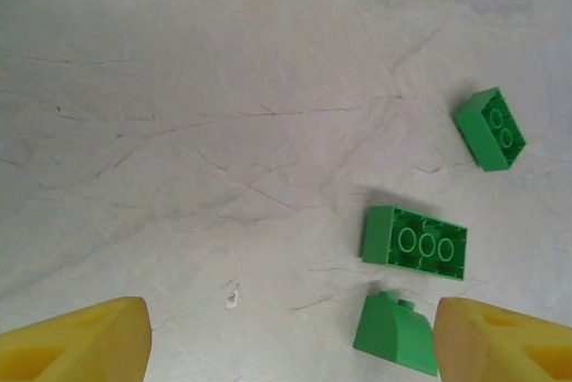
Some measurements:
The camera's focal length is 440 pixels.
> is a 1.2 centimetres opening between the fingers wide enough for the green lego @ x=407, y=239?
No.
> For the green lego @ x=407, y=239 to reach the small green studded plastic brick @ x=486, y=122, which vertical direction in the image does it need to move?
Up.
